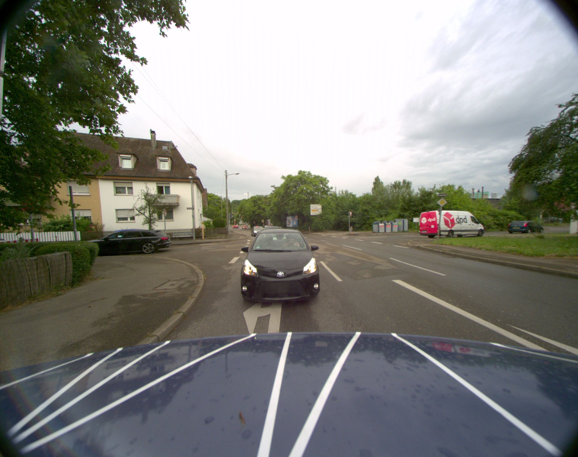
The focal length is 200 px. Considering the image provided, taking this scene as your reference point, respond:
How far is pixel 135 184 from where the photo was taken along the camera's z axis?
71.2ft

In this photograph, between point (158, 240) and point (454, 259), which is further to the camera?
point (158, 240)

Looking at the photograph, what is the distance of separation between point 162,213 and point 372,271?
20.8m

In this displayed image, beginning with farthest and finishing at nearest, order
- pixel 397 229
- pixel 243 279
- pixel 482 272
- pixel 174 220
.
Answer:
1. pixel 397 229
2. pixel 174 220
3. pixel 482 272
4. pixel 243 279

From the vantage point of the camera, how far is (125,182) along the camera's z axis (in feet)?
70.2

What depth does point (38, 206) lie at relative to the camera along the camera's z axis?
17.5ft

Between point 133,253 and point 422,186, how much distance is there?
45696 mm

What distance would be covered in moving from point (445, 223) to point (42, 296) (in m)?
23.8

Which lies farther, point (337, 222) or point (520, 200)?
point (337, 222)

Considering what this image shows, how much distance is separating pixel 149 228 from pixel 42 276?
18200 mm

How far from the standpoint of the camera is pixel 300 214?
38.6 m

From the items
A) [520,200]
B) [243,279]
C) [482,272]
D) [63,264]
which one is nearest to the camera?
[243,279]

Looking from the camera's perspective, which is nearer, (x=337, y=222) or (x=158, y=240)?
(x=158, y=240)

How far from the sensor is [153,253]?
12.9 meters

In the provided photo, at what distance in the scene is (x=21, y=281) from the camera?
389 cm

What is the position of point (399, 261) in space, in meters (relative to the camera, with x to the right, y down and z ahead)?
(4.90, 1.36, 9.11)

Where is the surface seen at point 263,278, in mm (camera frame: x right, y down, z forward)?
(-513, 903, 3844)

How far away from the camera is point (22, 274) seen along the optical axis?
12.9ft

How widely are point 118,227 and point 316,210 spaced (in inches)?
1040

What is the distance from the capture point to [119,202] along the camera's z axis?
21339mm

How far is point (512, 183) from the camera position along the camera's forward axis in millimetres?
11353

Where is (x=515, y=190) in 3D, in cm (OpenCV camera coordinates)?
(1269, -225, 1146)

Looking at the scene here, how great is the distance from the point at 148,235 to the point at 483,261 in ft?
56.3
